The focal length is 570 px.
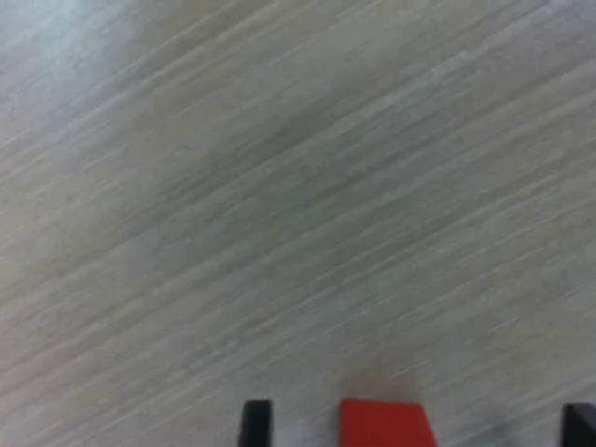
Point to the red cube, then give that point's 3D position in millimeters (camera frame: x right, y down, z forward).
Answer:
(386,422), at (26, 57, 165)

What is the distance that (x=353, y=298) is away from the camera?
0.172 meters

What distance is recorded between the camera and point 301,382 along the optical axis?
178mm

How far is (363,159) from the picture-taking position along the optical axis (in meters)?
0.163

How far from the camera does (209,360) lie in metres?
0.178

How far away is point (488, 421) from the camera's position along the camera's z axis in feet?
0.581

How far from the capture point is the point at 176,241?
171 mm

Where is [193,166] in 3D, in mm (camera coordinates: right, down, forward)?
(-30, -17, 166)

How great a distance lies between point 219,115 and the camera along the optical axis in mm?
163

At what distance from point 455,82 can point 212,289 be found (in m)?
0.092

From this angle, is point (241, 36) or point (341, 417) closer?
point (241, 36)

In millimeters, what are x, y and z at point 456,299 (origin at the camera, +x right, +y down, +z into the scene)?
(48, 22, 170)

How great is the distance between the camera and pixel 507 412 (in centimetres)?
17.6

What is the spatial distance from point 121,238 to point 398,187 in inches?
3.29

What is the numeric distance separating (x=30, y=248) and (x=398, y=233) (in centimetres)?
11.0

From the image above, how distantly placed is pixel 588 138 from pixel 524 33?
3.4cm
